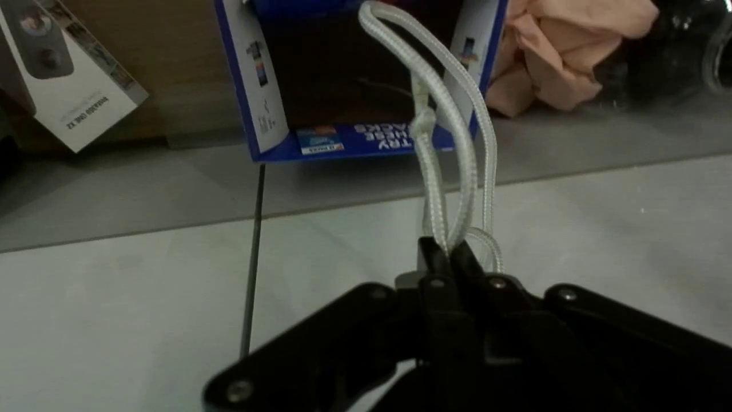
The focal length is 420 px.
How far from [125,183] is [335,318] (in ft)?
1.626

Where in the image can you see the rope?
(470,172)

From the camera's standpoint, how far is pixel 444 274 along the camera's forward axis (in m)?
0.136

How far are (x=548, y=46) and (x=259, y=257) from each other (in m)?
0.469

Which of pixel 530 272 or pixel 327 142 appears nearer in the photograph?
pixel 530 272

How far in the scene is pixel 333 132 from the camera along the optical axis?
46.3cm

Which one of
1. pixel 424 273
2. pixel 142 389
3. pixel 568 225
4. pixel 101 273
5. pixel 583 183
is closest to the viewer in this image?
pixel 424 273

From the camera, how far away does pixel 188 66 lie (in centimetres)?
57.5

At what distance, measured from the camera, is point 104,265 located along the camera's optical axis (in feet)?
1.246

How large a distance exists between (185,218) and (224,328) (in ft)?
0.561

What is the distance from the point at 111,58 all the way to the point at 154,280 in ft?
1.142

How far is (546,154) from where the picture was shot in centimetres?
53.8

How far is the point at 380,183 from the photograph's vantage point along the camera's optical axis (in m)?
0.481

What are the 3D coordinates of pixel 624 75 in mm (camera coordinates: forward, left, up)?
(642, -395, 203)

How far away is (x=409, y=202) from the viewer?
451mm

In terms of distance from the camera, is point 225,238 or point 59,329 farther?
point 225,238

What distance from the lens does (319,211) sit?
1.434ft

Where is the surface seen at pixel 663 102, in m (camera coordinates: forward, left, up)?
(0.647, -0.457, 0.163)
